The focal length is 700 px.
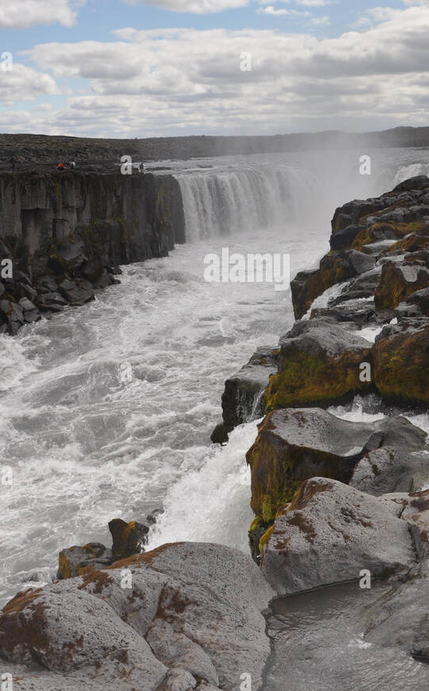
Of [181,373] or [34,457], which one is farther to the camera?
[181,373]

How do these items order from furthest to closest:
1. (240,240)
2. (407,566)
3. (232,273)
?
(240,240)
(232,273)
(407,566)

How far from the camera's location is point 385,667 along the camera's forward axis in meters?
5.62

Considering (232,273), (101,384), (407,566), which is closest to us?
(407,566)

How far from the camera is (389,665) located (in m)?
5.63

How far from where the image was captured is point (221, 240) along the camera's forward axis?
43347mm

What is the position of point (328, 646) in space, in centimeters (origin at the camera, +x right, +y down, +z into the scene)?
(97, 256, 604)

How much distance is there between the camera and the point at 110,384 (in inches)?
817

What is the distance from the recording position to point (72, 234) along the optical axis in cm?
3377

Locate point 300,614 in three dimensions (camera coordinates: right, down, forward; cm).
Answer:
(81, 250, 661)

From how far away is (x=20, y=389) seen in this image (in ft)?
69.1

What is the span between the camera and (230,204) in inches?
1736

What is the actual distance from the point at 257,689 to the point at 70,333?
2160 centimetres

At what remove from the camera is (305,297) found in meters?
22.8

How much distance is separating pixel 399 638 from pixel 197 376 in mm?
15062

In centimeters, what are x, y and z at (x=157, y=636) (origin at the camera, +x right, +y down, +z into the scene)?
(-47, 243, 602)

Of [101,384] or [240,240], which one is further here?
[240,240]

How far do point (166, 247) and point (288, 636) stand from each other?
34.1 meters

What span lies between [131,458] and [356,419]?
19.6 feet

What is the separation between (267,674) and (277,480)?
409 centimetres

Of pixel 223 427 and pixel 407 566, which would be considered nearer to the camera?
pixel 407 566

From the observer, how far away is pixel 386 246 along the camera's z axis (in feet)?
72.8

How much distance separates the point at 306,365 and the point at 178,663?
25.8 feet
